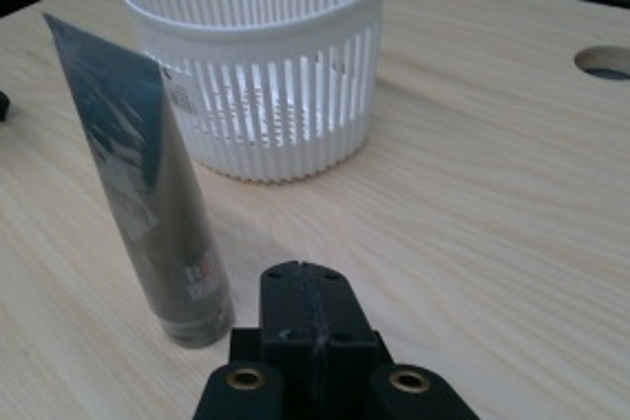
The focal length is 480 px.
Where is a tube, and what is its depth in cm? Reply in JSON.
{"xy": [149, 186], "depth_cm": 16.5}
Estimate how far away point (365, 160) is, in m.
0.306
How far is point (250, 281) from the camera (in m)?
0.256
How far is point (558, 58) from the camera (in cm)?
35.1
